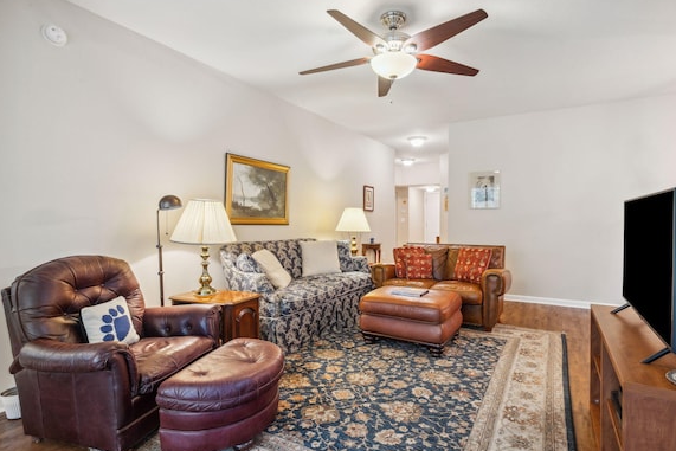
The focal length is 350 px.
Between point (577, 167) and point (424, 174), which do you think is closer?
point (577, 167)

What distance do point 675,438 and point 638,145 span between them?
14.8ft

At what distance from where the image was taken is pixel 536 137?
4783 millimetres

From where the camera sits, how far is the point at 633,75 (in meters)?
3.50

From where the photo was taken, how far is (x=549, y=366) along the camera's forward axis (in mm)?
2610

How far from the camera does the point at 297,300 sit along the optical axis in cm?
310

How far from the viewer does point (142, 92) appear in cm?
297

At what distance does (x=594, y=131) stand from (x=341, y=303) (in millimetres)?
3944

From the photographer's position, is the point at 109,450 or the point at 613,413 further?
the point at 109,450

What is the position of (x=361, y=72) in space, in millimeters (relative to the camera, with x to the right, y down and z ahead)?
(246, -1523, 3532)

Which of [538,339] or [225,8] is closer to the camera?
[225,8]

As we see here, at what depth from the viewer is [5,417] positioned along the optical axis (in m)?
2.13

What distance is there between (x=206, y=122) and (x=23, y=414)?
2611mm

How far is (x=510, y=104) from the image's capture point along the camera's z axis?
176 inches

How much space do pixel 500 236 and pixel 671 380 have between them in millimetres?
4219

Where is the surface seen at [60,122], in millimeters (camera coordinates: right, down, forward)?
(-1863, -691, 2473)

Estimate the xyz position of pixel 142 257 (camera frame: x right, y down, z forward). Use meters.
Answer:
(-1.60, 0.27, 2.94)

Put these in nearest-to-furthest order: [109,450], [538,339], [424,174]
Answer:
[109,450], [538,339], [424,174]

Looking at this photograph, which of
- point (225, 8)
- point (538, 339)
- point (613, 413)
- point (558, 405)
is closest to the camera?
point (613, 413)

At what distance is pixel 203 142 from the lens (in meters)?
3.48

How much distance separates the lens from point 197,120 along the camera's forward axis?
342cm

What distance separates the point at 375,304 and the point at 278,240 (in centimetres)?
155

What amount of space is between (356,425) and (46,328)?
5.58 feet
